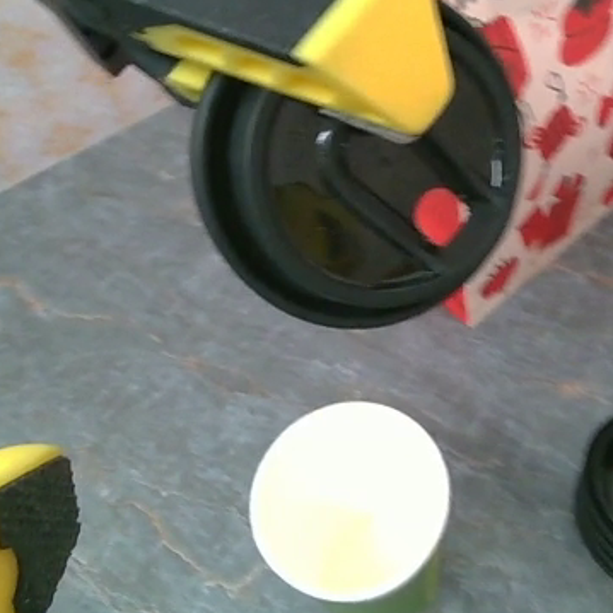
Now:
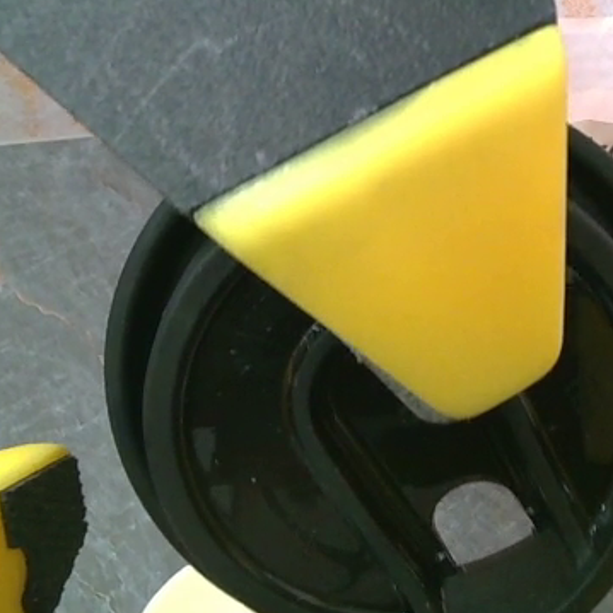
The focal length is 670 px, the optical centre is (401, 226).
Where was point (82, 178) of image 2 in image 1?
[72, 197]
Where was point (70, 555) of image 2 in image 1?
on the gripper
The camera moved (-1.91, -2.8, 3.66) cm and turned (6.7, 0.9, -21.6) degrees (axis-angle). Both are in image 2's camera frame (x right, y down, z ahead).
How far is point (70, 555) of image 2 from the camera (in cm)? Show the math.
In image 1: it moves with the camera, so can't triangulate
Depth ≈ 9.2 cm
